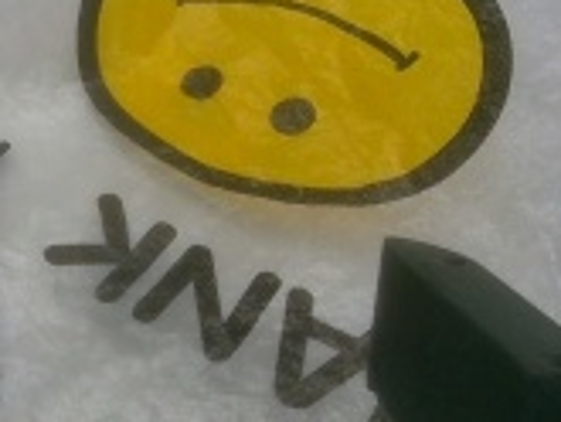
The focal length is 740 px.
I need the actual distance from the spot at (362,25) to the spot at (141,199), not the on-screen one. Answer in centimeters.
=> 8.0 cm
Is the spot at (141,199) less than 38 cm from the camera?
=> Yes
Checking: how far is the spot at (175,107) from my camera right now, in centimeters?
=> 19.8 cm
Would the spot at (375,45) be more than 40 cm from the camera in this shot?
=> No
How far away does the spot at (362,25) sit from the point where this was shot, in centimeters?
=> 21.5 cm
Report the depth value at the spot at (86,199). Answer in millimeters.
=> 182 mm
